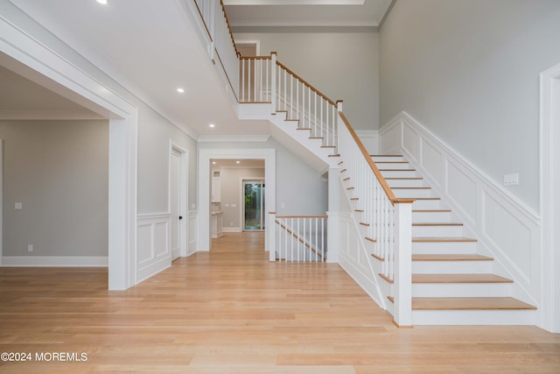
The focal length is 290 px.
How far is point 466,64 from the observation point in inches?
143

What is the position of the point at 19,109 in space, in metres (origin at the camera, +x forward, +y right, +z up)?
(4.69, -4.27, 1.28)

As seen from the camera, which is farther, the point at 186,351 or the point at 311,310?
the point at 311,310

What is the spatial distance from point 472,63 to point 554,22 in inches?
42.9

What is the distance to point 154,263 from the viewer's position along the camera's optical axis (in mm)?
4441

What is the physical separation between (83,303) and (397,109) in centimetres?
596

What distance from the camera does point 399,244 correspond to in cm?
259

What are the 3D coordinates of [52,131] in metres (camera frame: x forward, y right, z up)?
(5.02, -4.00, 0.97)

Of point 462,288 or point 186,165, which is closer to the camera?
point 462,288

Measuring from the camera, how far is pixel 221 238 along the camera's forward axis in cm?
921

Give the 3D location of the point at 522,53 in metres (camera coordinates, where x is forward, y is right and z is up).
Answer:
(2.76, 2.34, 1.28)

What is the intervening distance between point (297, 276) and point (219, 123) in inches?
129

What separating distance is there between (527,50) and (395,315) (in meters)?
2.80

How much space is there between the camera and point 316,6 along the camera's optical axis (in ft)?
20.9

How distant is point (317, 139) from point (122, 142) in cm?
324

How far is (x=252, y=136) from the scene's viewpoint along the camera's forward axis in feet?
21.6

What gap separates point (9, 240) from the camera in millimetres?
4965

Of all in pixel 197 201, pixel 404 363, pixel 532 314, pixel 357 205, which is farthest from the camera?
pixel 197 201

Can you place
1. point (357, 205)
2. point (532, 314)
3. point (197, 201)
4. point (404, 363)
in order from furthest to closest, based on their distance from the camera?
point (197, 201)
point (357, 205)
point (532, 314)
point (404, 363)

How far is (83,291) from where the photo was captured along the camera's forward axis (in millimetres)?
3617

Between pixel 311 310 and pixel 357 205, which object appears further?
pixel 357 205

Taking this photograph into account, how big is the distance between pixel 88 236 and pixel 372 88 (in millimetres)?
6677

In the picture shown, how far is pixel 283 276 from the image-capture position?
4.30 metres
